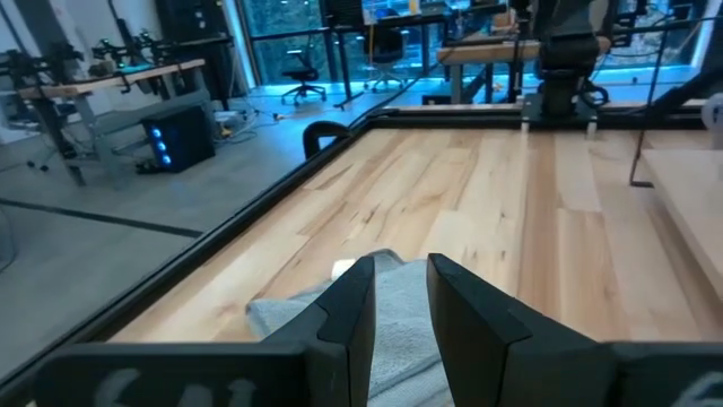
> Work out whether the point at (560,211) or the point at (488,332) is the more distant one.
The more distant is the point at (560,211).
> In this picture, how far from the camera is the point at (688,249) in mm?
Depth: 337 mm.
> In three-dimensional space, how far apart are the point at (695,204) and the point at (560,211) in mm?
They're about 120 mm apart.
